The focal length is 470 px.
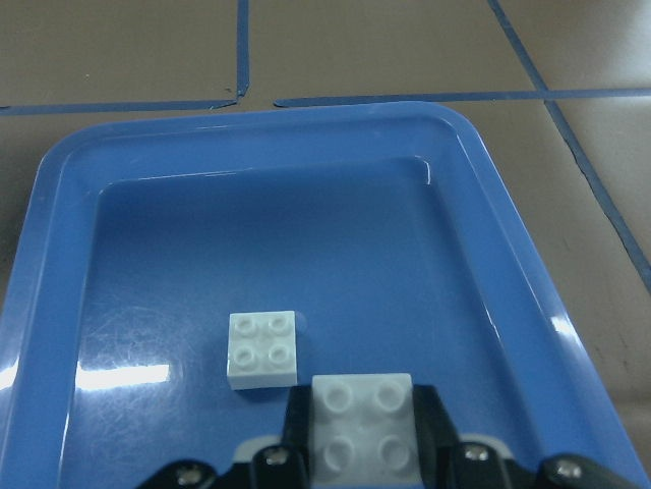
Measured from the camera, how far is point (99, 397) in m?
0.225

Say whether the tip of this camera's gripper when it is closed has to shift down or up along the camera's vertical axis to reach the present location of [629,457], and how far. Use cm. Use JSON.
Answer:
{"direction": "down", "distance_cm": 2.7}

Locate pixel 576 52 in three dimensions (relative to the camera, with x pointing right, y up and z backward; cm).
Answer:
(21.5, 16.6, -41.2)

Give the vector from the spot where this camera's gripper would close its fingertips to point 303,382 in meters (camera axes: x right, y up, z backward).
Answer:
(-0.025, -0.009, -0.072)

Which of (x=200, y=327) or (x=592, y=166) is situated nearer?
(x=200, y=327)

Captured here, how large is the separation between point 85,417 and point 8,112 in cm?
24.5

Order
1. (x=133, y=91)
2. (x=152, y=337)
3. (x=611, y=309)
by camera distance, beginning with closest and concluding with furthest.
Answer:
1. (x=152, y=337)
2. (x=611, y=309)
3. (x=133, y=91)

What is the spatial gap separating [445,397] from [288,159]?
0.577ft

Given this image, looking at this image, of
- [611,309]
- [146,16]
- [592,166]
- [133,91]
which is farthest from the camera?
[146,16]

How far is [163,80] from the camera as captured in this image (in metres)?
0.367

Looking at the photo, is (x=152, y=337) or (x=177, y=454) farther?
(x=152, y=337)

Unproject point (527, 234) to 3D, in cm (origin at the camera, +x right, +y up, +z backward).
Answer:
(10.5, 0.3, -25.1)

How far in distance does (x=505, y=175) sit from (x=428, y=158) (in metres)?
0.054

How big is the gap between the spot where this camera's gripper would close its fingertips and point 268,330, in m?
0.081

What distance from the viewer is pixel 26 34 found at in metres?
0.399

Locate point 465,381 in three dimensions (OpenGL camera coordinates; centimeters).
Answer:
(6.7, -7.0, -23.6)

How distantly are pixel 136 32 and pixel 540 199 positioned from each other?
14.01 inches

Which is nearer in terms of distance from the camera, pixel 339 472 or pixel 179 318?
pixel 339 472

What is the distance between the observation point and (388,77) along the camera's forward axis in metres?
0.382

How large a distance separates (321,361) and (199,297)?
0.249 ft

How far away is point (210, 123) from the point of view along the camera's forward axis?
294 mm

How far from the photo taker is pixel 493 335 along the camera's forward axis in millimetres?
250

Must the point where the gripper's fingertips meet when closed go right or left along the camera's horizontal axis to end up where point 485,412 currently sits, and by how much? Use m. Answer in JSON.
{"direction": "right", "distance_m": 0.064}

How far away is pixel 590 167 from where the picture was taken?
32.9cm

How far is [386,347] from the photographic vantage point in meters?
0.245

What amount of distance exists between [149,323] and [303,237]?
0.322ft

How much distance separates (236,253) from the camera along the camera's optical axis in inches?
10.86
